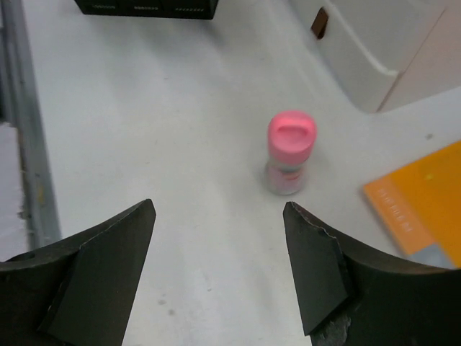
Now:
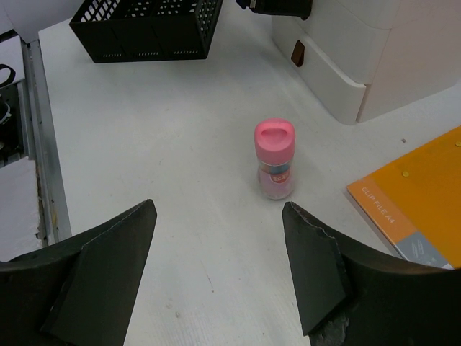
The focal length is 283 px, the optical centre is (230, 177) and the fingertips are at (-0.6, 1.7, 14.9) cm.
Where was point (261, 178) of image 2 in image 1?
[270, 173]
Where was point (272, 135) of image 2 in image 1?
[290, 132]
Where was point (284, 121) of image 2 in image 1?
[305, 116]
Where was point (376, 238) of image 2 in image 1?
[390, 246]
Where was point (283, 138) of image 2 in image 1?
[302, 137]
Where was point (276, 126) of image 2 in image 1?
[295, 123]
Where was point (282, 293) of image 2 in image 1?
[283, 295]
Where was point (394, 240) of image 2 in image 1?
[409, 250]
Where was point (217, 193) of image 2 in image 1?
[219, 182]
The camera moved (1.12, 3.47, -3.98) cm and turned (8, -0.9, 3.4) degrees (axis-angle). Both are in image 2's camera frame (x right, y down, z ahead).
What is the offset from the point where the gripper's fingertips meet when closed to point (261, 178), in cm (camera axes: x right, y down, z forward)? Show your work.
In image 1: (270, 173)
Lens distortion: small
Corrected for the turn = (270, 173) rotated by (-8, 0.9, -3.4) degrees = (276, 210)
Disparity in y = 210 - 178 = 32 px
Pixels from centre = 210 - 177 = 33 px
Depth = (focal length * move down - pixels from centre * move ahead) / disparity = (283 * 3.47 - 33 * (-3.98)) / 32 = (982.01 - (-131.34)) / 32 = 1113.35 / 32 = 34.8 cm
Right of the camera = (x - centre x) * depth / focal length = (261 - 230) * 34.8 / 283 = 3.8 cm
Down from the camera = (y - centre y) * depth / focal length = (178 - 177) * 34.8 / 283 = 0.1 cm
From the fingertips = (right, down, depth) - fingertips = (3.8, 0.1, 34.8) - (-0.6, 1.7, 14.9) = (4.4, -1.6, 19.9) cm
Between the fingers? no
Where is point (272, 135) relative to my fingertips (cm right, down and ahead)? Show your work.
In image 1: (290, 132)
Lens distortion: small
Corrected for the turn = (290, 132) rotated by (-8, 0.9, -3.4) degrees = (292, 168)
Disparity in y = 168 - 135 = 33 px
Pixels from centre = 168 - 177 = -9 px
Depth = (focal length * move down - pixels from centre * move ahead) / disparity = (283 * 3.47 - (-9) * (-3.98)) / 33 = (982.01 - 35.82) / 33 = 946.19 / 33 = 28.7 cm
Right of the camera = (x - centre x) * depth / focal length = (272 - 230) * 28.7 / 283 = 4.3 cm
Down from the camera = (y - centre y) * depth / focal length = (135 - 177) * 28.7 / 283 = -4.3 cm
From the fingertips = (right, down, depth) - fingertips = (4.3, -4.3, 28.7) - (-0.6, 1.7, 14.9) = (4.9, -6.0, 13.8) cm
Between the fingers? no
